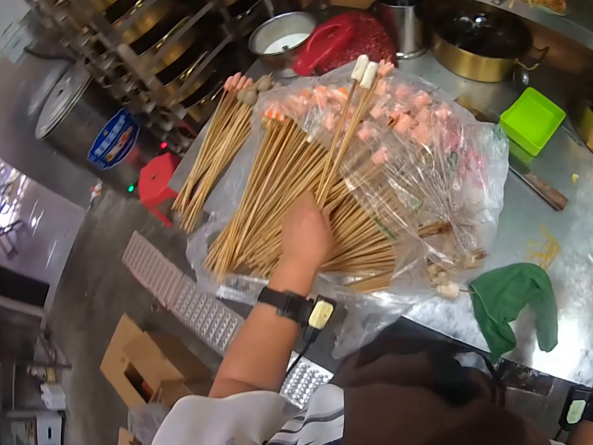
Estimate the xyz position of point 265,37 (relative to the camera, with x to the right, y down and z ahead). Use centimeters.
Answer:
(-11.1, -52.4, 75.4)

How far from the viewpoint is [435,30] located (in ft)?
1.940

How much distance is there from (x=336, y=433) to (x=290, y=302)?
0.635 ft

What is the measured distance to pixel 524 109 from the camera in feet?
1.663

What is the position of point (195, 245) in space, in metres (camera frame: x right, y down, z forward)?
(-0.235, 0.053, 0.671)

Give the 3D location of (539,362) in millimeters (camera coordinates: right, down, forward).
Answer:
(445, 283, 392)

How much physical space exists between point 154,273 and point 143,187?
53.3cm

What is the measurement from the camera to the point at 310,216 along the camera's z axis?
0.440 m

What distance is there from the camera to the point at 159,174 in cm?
153.4

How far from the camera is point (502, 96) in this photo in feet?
2.108

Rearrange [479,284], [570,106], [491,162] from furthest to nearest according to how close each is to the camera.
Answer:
[570,106]
[479,284]
[491,162]

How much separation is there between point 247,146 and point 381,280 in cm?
38.9

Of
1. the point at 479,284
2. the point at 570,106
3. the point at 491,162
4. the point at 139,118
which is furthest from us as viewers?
the point at 139,118

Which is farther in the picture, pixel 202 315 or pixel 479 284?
pixel 202 315

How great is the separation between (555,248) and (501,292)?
0.168m

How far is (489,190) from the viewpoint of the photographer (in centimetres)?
42.1

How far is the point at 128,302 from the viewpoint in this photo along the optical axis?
1.746m

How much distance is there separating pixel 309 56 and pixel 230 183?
35.8 centimetres

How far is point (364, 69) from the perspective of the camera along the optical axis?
0.472m

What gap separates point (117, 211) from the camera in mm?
1945

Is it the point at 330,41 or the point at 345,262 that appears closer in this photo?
the point at 345,262

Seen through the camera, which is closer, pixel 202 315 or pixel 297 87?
pixel 297 87

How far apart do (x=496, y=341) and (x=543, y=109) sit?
536 mm
